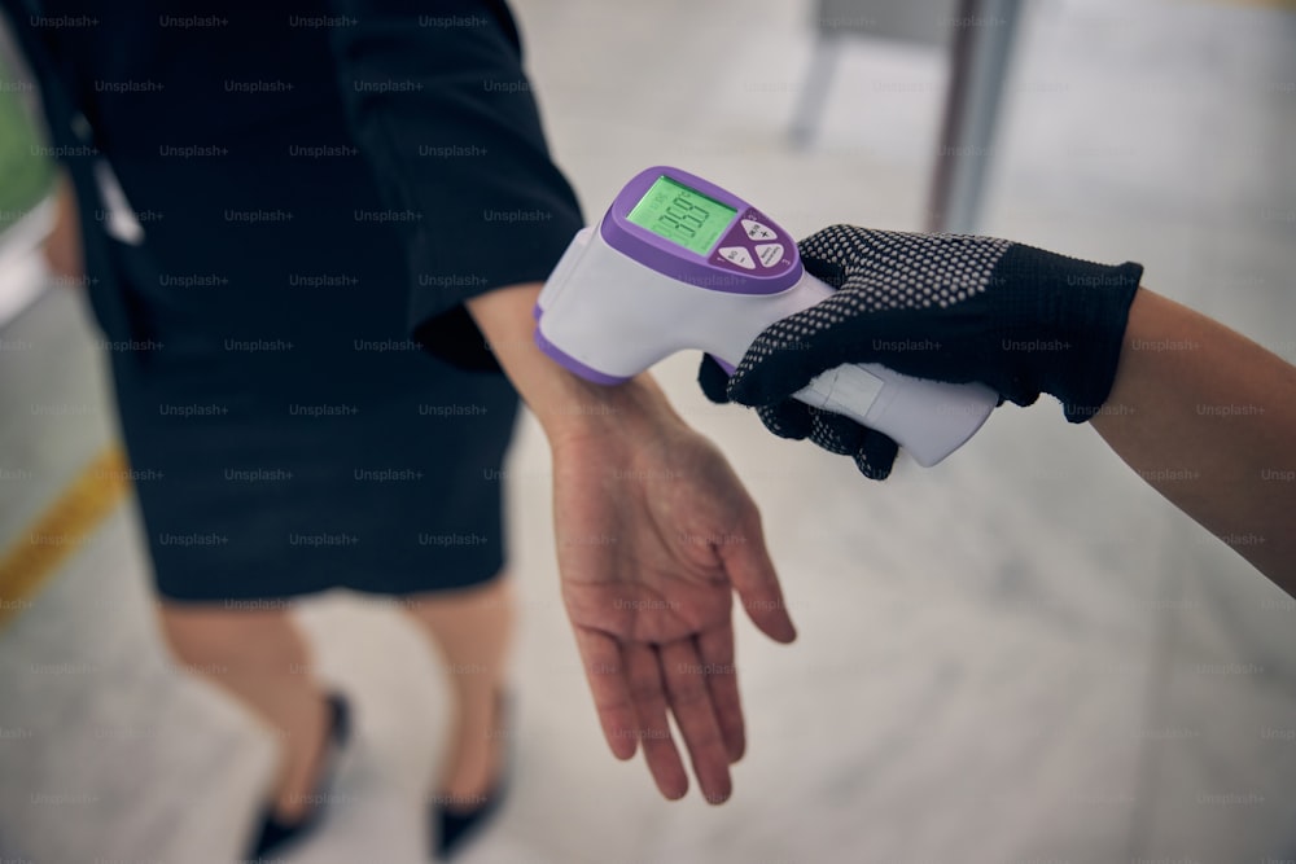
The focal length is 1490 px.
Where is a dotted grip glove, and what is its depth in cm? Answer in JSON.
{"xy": [936, 330], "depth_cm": 51.2}
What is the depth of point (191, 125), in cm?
64.0
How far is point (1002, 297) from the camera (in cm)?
51.2
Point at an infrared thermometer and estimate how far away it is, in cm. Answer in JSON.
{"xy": [722, 306], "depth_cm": 53.8}
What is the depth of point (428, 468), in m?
0.755
